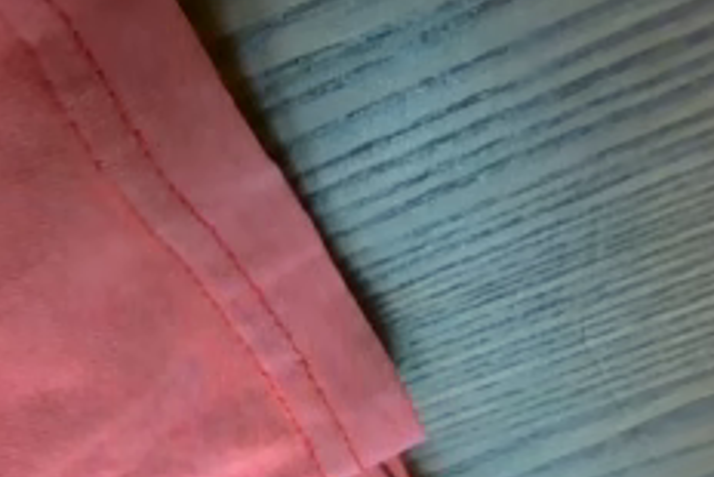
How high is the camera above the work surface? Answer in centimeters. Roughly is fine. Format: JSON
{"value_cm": 13}
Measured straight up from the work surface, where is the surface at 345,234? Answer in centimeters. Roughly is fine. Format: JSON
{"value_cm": 0}
